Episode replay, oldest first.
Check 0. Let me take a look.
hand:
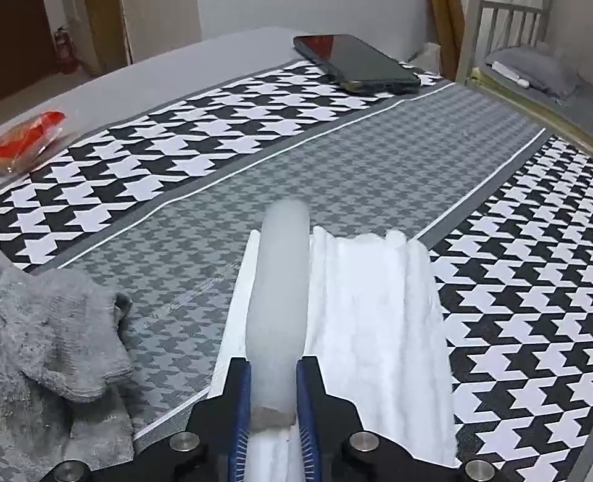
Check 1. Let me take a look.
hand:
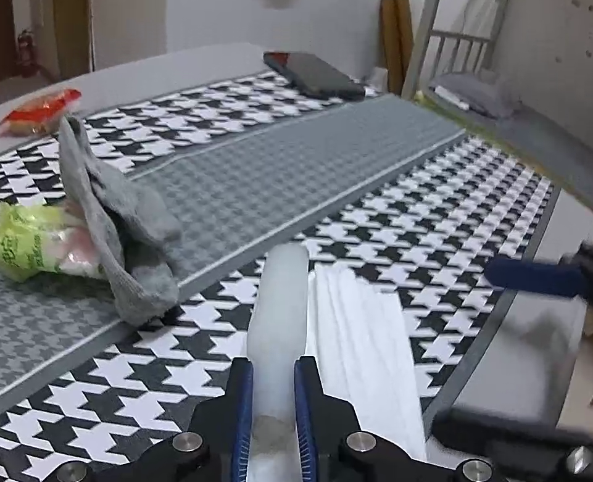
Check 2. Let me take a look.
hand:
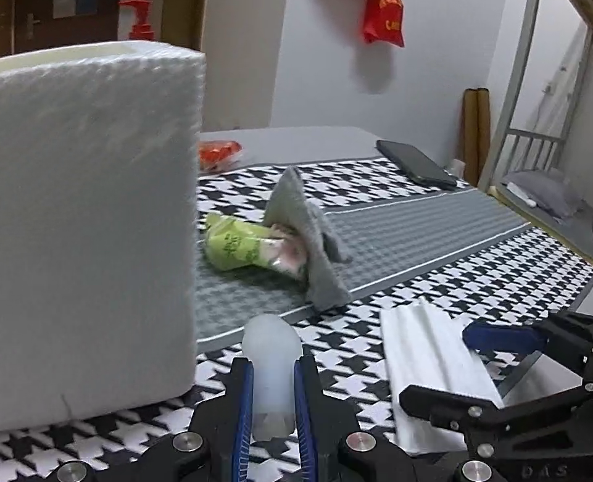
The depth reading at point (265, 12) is 135cm.
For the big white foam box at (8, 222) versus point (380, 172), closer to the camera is the big white foam box at (8, 222).
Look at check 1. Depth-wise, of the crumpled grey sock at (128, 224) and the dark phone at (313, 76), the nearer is the crumpled grey sock.
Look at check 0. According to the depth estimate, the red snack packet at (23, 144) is 23cm from the camera.
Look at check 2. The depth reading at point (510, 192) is 142cm.
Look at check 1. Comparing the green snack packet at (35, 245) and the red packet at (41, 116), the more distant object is the red packet.
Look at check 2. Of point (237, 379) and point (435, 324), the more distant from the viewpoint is point (435, 324).
